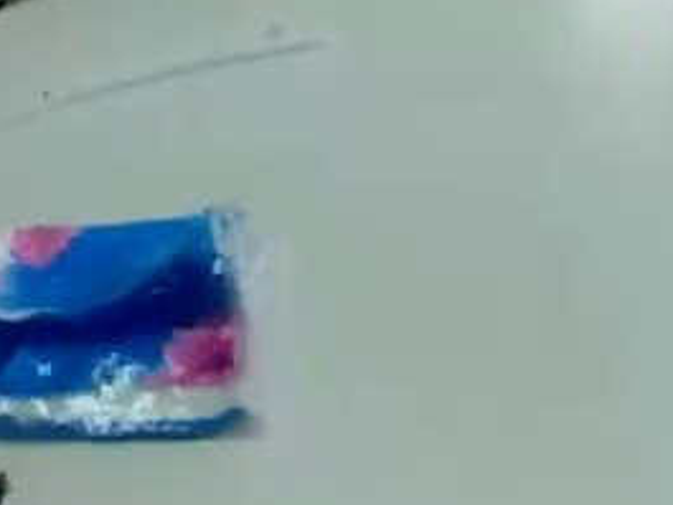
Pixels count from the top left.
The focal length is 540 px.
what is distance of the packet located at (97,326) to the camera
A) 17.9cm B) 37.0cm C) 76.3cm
A) 17.9cm
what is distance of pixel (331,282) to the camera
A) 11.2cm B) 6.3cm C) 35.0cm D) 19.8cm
D) 19.8cm
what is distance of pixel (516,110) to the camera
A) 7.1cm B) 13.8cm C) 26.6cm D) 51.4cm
C) 26.6cm
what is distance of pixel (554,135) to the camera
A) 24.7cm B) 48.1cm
A) 24.7cm
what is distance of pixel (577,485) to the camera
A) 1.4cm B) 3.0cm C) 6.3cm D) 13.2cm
D) 13.2cm
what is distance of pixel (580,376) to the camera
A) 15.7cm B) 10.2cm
A) 15.7cm
